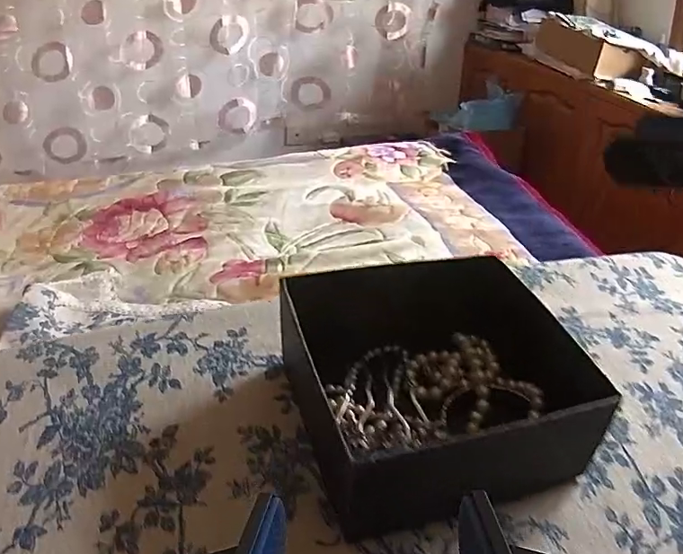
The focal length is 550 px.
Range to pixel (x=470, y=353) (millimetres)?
Roughly 296 millimetres from the viewpoint.
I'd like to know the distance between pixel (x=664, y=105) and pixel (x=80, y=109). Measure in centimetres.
They're about 193.6 centimetres apart.
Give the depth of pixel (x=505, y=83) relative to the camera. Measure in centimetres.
197.5 centimetres from the camera.
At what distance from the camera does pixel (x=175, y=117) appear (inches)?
The depth is 76.4 inches.
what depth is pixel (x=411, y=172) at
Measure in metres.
The depth is 1.362 metres.
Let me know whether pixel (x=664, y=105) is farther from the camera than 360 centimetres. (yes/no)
No.
